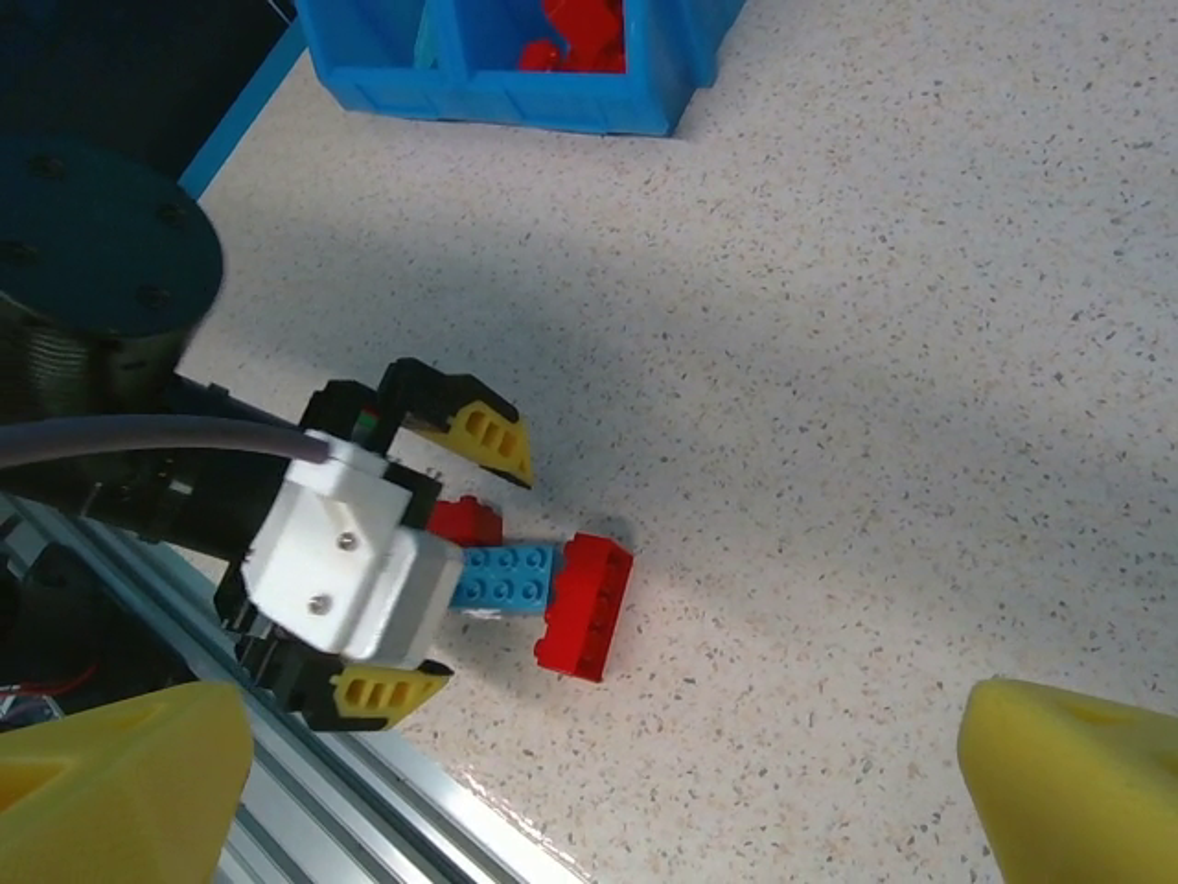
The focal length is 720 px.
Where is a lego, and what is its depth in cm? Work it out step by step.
Location: (591, 581)
Edges: (565, 672), (601, 539)
Apparent size = sqrt((601 - 565)^2 + (672 - 539)^2) = 138 px
Physical size ≈ 6.1 cm
Depth = focal length * physical size / apparent size = 720 * 6.1 / 138 = 31.8 cm
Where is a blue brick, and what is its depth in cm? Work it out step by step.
Location: (505, 579)
Edges: (503, 547), (503, 612)
Apparent size = 612 - 547 = 65 px
Physical size ≈ 3.2 cm
Depth = focal length * physical size / apparent size = 720 * 3.2 / 65 = 35.4 cm
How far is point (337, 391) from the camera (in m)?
0.265
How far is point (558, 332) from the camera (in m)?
0.435
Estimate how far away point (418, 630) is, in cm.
22.8
